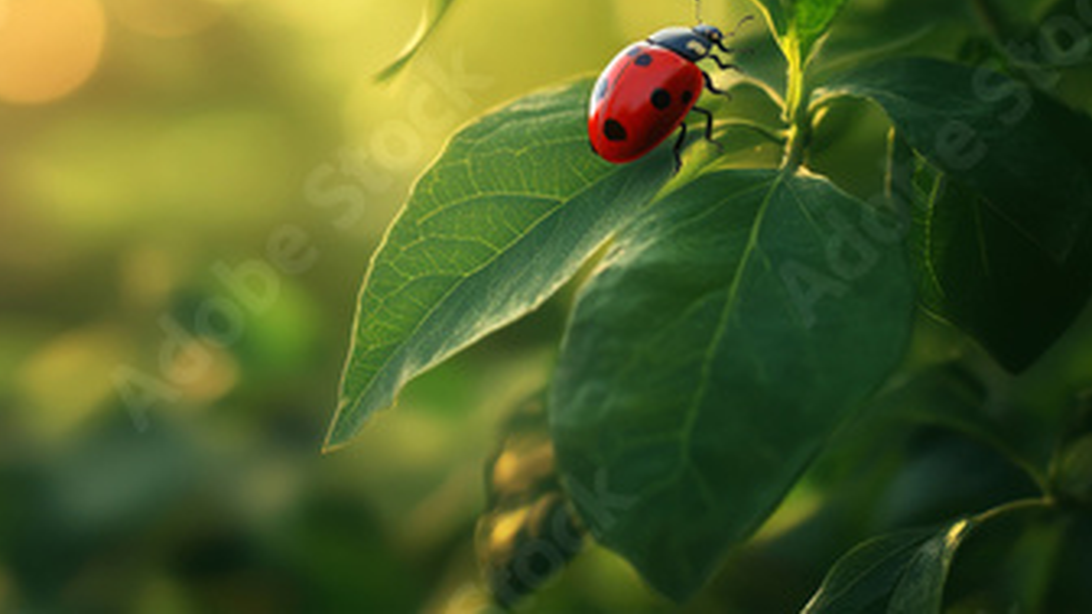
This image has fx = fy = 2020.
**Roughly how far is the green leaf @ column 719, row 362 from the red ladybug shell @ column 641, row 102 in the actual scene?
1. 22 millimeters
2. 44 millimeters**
1

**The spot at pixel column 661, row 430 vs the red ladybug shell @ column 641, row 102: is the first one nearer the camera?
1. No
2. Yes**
2

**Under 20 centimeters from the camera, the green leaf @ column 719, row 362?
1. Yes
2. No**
1

